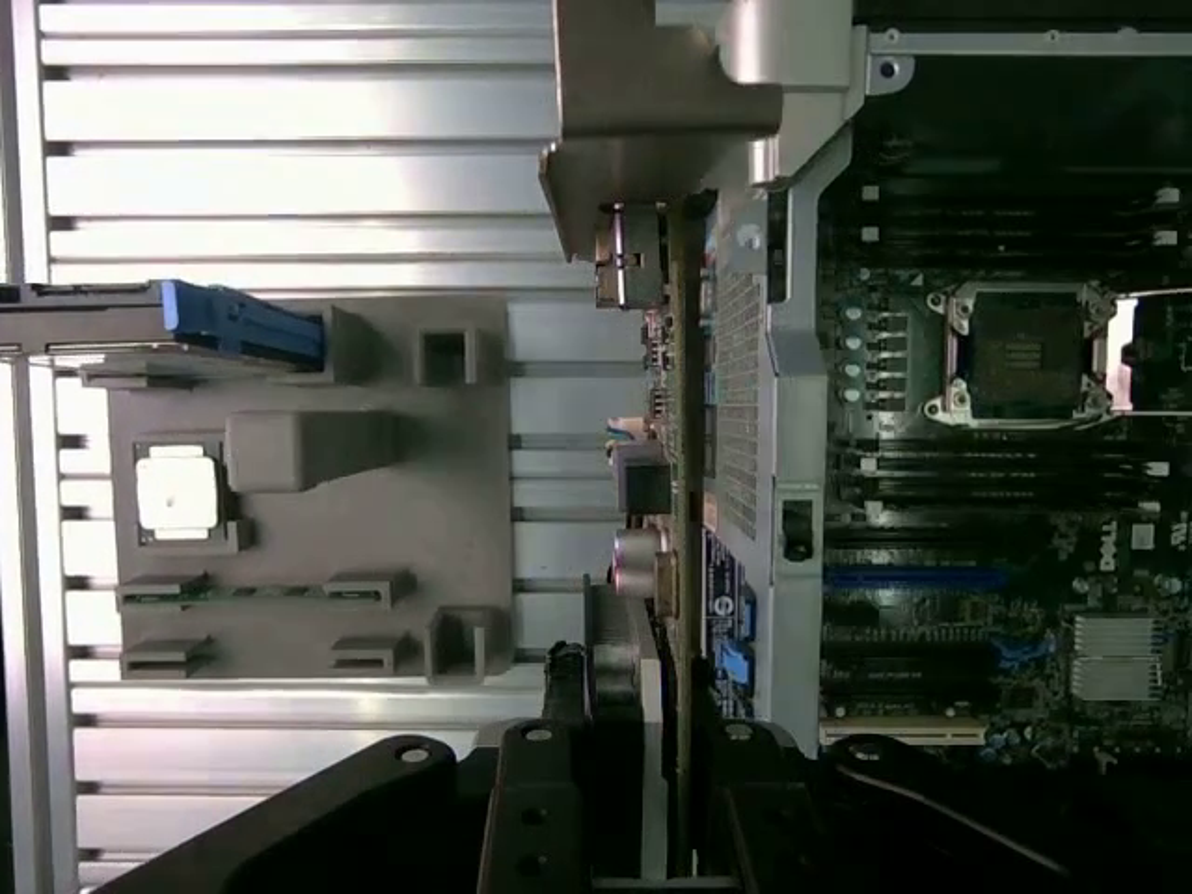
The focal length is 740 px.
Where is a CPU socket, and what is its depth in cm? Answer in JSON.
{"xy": [1025, 343], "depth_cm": 37.5}
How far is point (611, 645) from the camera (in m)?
0.125
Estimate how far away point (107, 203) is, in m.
0.399
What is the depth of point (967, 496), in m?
0.381
